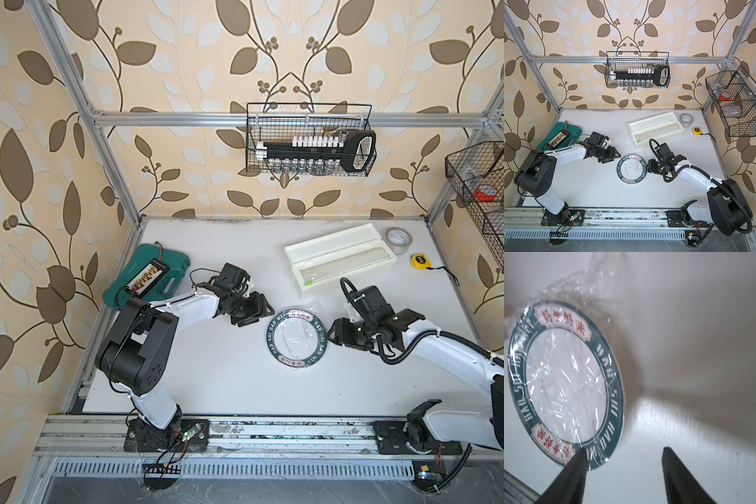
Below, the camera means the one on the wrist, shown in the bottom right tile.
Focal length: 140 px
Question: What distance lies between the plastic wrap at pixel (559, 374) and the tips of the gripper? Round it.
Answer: 11 centimetres.

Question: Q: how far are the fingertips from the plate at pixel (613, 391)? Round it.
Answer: 6 centimetres.

